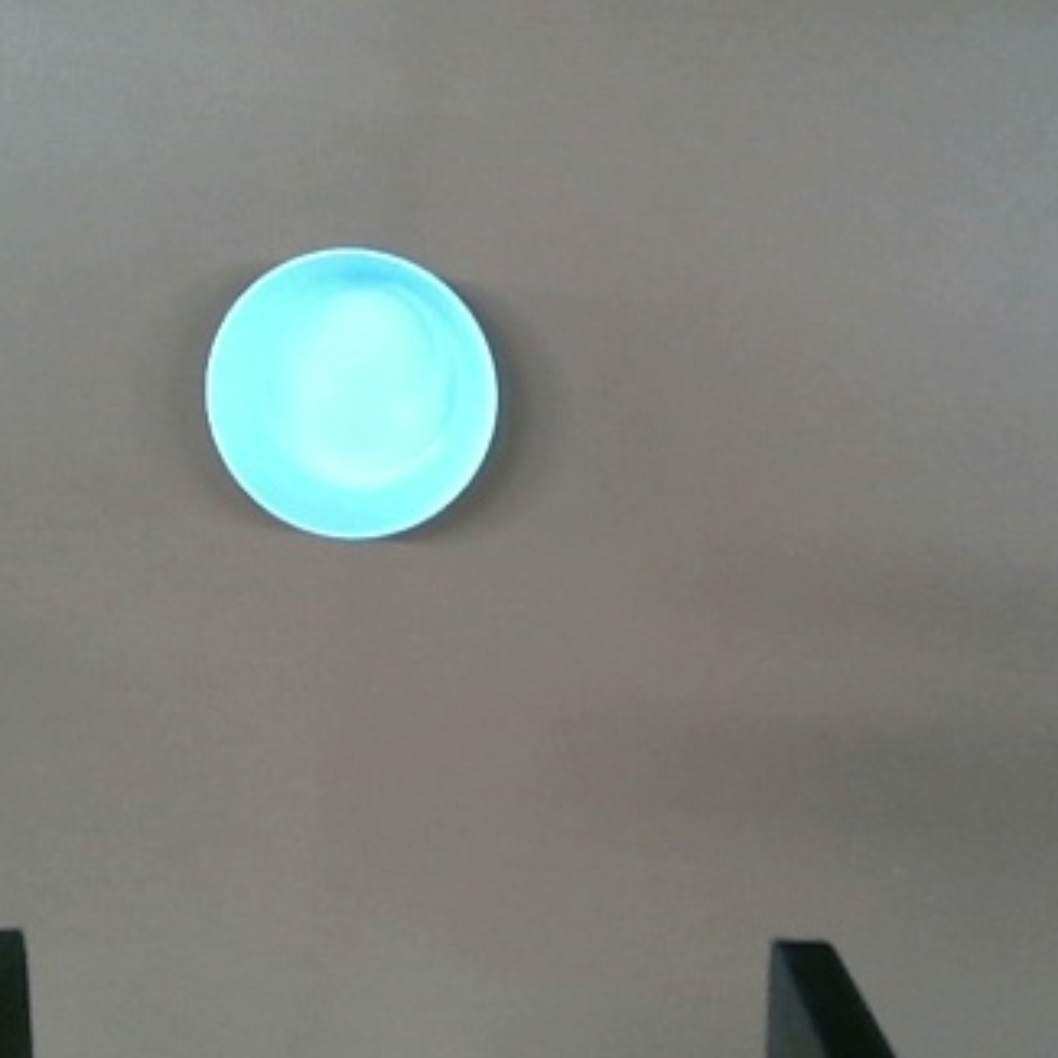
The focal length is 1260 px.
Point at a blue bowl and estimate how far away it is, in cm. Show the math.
Position in the image: (349, 392)
Edge pixels: (206, 393), (496, 393)
Size in pixels = 496 − 206 = 290 px
Real size ≈ 12.1 cm
Distance from the camera = focal length × real size ÷ size in pixels = 1260 × 12.1 ÷ 290 = 52.6 cm
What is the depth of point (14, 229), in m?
0.547
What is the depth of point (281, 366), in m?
0.549
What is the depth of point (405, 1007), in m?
0.621
